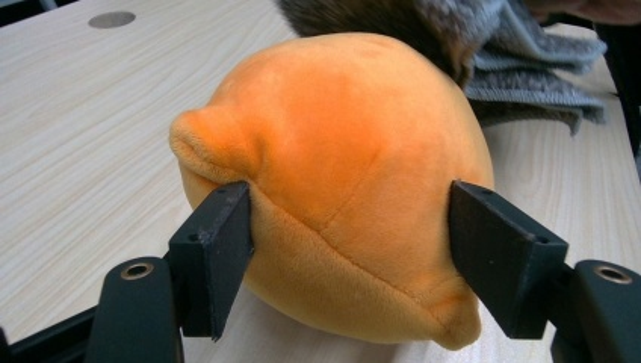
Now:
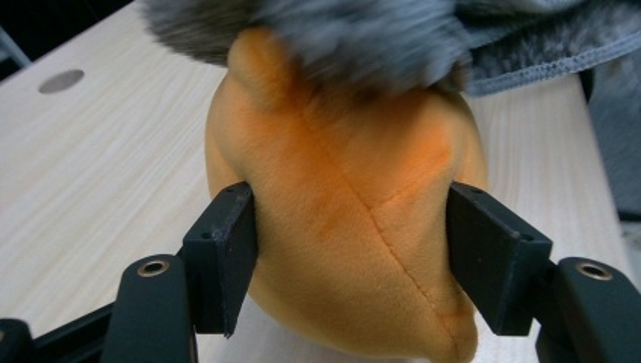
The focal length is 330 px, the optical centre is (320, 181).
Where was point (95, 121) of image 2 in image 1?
[144, 62]
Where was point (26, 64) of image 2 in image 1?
[52, 8]
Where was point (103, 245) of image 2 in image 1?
[146, 175]
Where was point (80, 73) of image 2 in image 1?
[131, 16]
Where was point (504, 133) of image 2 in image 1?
[549, 147]
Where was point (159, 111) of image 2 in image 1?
[210, 64]
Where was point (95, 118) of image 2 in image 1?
[145, 59]
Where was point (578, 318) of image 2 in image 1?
on the gripper
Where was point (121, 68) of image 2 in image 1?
[173, 19]
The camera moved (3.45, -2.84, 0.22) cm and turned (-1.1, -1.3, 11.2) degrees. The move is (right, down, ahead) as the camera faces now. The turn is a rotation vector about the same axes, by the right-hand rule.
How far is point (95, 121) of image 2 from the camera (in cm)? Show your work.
Same point in image 1: (144, 62)
Lens distortion: small
Corrected for the turn = (144, 62) rotated by (1.1, 1.3, -11.2) degrees = (132, 92)
Disparity in x = 132 - 95 = 37 px
Pixels from centre = 132 - 320 = -188 px
Depth = (focal length * move right - pixels from centre * move ahead) / disparity = (330 * 3.45 - (-188) * 0.22) / 37 = (1138.5 - (-41.36)) / 37 = 1179.86 / 37 = 31.9 cm
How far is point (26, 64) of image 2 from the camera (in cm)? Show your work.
Same point in image 1: (52, 8)
Lens distortion: small
Corrected for the turn = (52, 8) rotated by (1.1, 1.3, -11.2) degrees = (33, 58)
Disparity in x = 33 - 26 = 7 px, too small to triangulate
Depth by eye ≈ 157.6 cm
